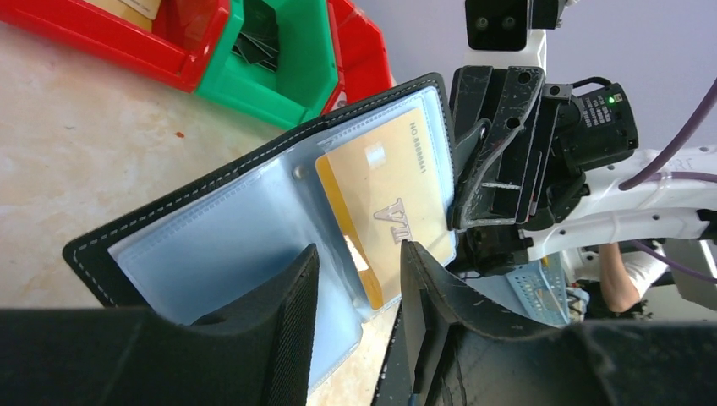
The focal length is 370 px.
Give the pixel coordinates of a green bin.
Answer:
[292,89]

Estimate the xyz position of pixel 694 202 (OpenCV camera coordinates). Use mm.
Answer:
(337, 0, 369)

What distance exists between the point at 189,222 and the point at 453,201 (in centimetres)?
12.5

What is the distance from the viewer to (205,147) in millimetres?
310

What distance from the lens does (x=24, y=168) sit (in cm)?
20.8

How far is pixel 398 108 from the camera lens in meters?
0.150

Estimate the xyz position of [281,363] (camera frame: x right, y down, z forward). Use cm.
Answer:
(-1.7, 3.2, 7.3)

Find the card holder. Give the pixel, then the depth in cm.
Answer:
(220, 237), 12.4 cm

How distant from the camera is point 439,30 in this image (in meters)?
0.666

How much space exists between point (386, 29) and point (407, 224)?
62.9cm

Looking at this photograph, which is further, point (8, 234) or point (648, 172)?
point (648, 172)

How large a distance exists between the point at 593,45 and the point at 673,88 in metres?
0.155

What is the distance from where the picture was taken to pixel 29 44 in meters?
0.227

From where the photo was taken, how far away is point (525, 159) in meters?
0.237

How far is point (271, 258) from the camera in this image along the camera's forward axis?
0.137 m

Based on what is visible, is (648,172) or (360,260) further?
(648,172)

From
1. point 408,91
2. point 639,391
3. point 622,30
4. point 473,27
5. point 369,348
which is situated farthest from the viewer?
point 622,30

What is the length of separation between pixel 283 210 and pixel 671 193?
40.3 cm

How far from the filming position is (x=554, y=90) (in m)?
0.244
